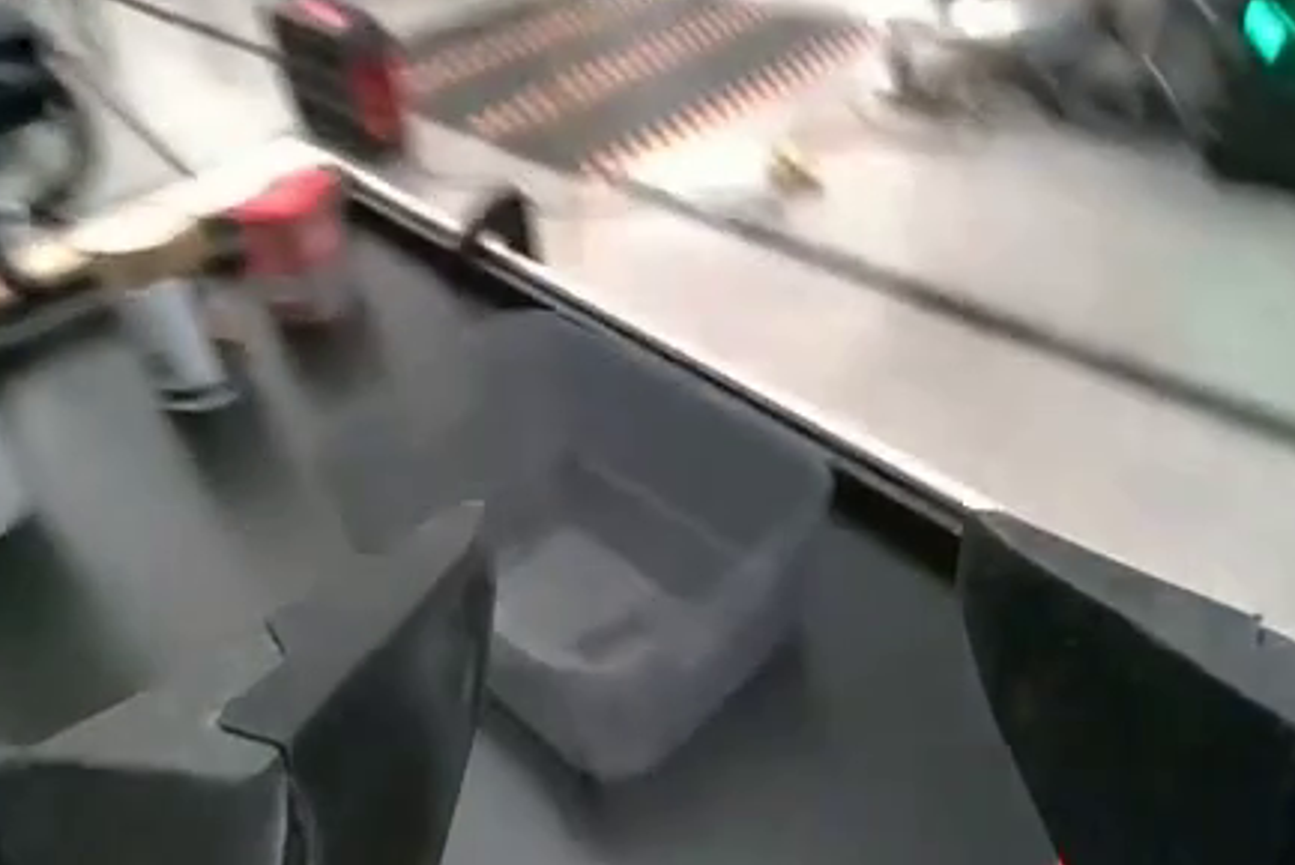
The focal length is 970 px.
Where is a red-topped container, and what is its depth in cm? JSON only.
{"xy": [291, 228], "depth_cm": 63.4}
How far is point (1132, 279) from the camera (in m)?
2.106
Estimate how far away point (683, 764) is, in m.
0.380
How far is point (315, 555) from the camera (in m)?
0.493
